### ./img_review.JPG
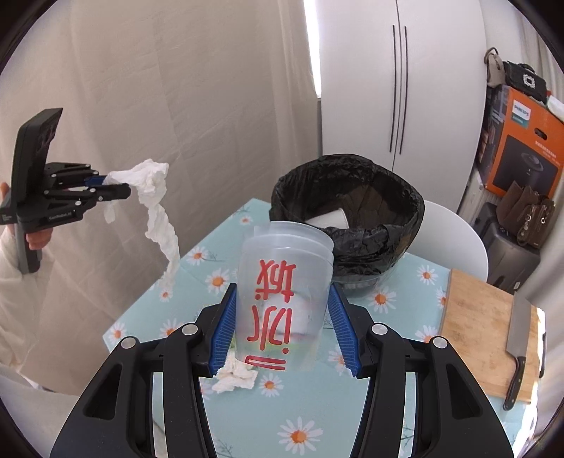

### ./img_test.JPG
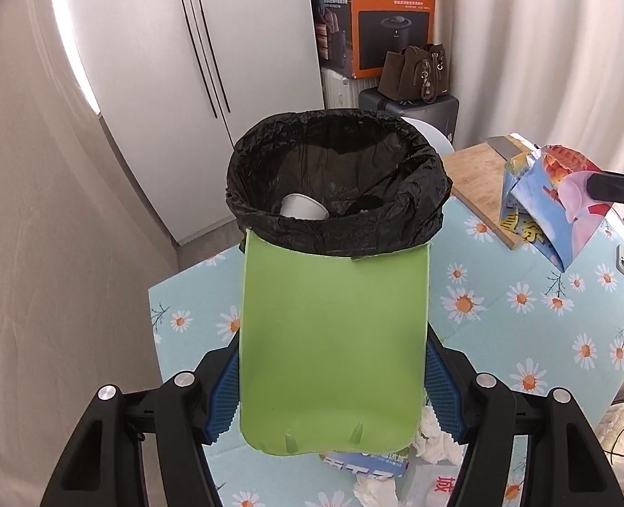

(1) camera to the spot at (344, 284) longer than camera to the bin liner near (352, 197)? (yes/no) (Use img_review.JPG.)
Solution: no
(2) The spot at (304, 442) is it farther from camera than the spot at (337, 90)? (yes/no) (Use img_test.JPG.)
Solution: no
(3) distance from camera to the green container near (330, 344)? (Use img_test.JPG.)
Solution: about 4 in
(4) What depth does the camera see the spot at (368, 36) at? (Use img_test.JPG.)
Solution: about 33 in
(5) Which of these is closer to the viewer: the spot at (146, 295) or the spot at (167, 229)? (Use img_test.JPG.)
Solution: the spot at (146, 295)
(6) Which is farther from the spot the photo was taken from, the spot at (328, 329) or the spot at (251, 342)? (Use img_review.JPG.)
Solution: the spot at (328, 329)
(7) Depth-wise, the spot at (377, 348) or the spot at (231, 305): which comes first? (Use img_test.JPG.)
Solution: the spot at (377, 348)
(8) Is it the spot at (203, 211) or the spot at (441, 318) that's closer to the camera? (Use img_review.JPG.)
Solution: the spot at (441, 318)
